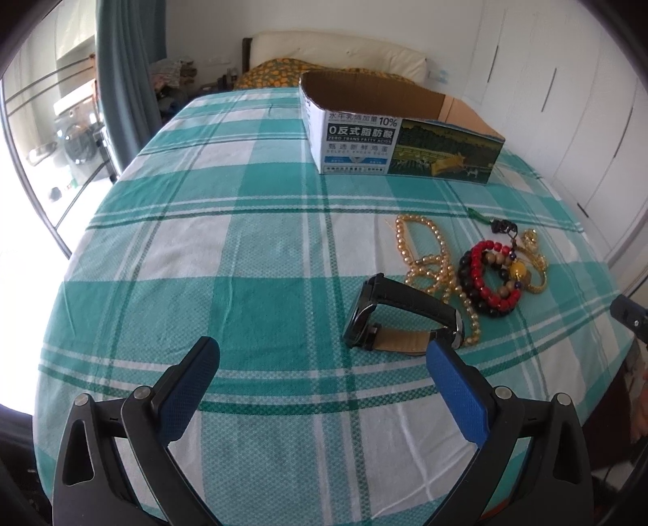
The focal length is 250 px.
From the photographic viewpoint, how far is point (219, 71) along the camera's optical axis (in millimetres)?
1677

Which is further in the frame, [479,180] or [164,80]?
[164,80]

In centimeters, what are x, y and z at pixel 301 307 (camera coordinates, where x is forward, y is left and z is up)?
(17.1, 1.4, -2.7)

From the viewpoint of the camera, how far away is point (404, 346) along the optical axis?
150 millimetres

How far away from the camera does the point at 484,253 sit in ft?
0.665

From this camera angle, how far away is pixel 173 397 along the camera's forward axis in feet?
0.211

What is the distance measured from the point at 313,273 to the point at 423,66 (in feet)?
8.768

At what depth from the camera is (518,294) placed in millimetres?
164

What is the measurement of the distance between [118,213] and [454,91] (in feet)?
10.427

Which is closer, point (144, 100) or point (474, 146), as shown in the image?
point (474, 146)

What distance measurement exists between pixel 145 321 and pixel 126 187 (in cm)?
22.3

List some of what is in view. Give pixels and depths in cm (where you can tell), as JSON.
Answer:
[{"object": "amber bead necklace", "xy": [425, 259]}, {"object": "teal-and-white checked bedspread", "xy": [251, 251], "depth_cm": 19.9}, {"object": "black wristwatch", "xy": [399, 314]}, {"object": "open cardboard box", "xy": [401, 134], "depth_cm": 24.3}, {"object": "red bead bracelet", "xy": [492, 275]}]

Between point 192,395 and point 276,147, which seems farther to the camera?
point 276,147

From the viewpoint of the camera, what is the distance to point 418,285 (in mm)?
189

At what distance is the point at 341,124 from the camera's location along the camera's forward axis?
23.0cm

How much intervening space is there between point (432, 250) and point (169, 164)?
13.64 inches

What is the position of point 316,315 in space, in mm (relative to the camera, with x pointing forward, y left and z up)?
(168, 3, -32)

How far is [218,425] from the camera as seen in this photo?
0.116 meters
